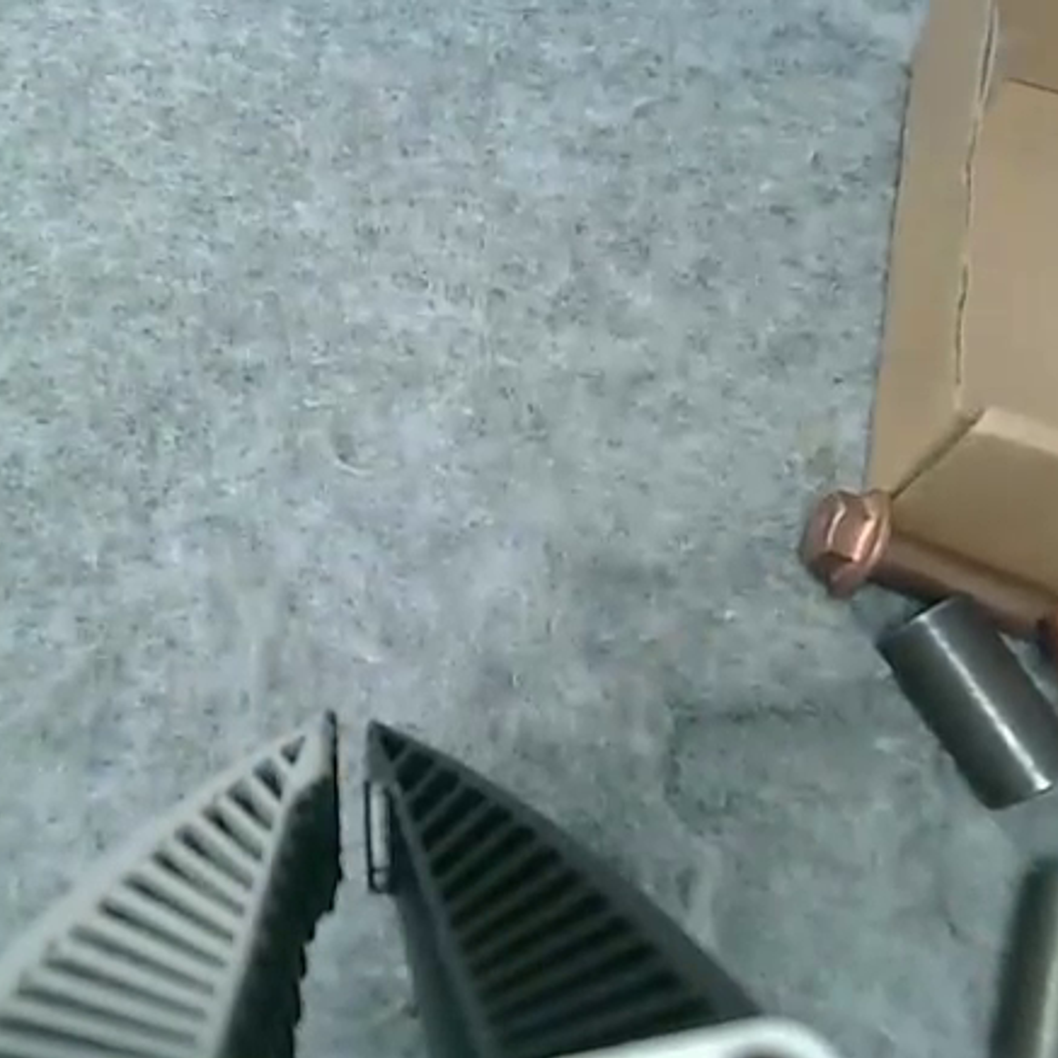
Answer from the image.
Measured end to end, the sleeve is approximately 3.5 cm.
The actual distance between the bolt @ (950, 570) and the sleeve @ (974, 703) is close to 2.7 cm.
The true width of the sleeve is 1.9 cm.
